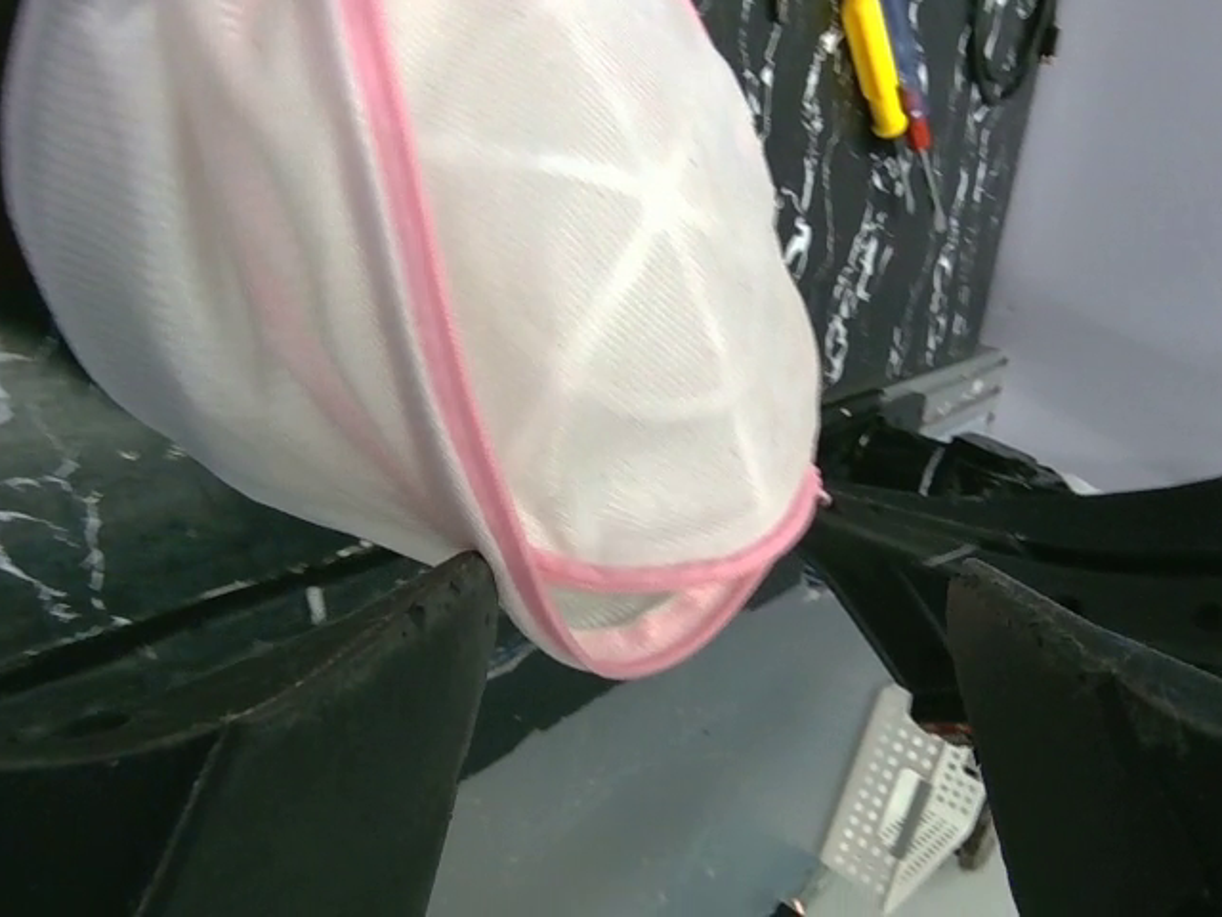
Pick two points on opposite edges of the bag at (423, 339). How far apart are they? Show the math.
True size ≈ 16.4 cm
Endpoints: (65, 339), (812, 339)
Size in the image = 812 - 65 = 747 px
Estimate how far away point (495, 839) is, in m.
0.396
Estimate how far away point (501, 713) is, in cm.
37.0
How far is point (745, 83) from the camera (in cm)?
37.2
